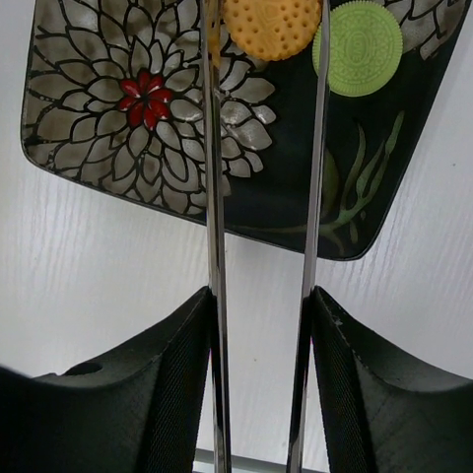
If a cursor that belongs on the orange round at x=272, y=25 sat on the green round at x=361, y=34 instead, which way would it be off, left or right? right
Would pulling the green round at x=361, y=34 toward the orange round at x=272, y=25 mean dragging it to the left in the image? yes
